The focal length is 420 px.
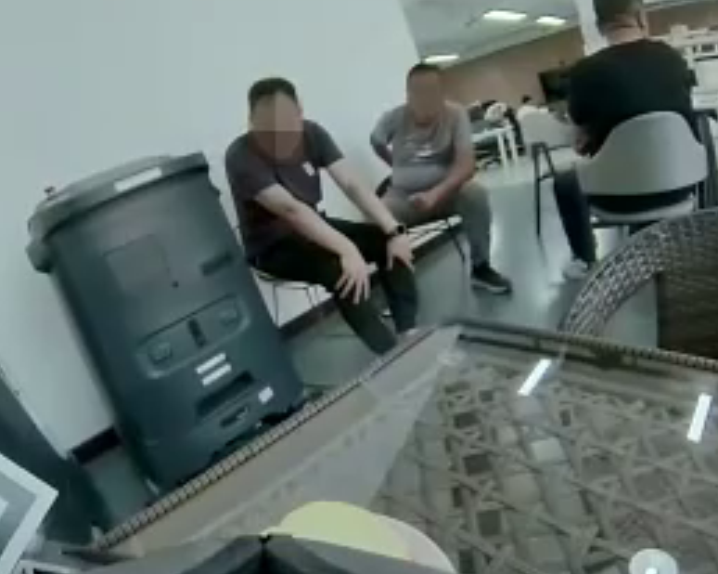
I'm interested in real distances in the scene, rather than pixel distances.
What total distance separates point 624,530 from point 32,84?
2.022 metres

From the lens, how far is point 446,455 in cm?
35.1

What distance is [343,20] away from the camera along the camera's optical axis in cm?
251.2

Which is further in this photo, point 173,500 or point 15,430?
point 15,430

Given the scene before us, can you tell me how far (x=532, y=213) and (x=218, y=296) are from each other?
3098 millimetres

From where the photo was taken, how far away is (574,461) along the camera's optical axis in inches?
12.23

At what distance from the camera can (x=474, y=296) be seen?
228.6 cm

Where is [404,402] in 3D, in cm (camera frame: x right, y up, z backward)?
(5.0, -11.8, -43.1)

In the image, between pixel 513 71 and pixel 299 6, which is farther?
pixel 513 71

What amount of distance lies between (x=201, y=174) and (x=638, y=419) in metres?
1.147

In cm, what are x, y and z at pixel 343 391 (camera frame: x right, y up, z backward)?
(-1.5, -11.5, -45.8)

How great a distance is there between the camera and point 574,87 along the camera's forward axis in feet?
4.617

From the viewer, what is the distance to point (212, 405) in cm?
118.2

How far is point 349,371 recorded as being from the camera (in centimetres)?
183.1

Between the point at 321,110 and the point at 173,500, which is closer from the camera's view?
the point at 173,500

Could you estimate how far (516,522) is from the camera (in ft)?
0.899

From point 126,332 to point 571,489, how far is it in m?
1.074
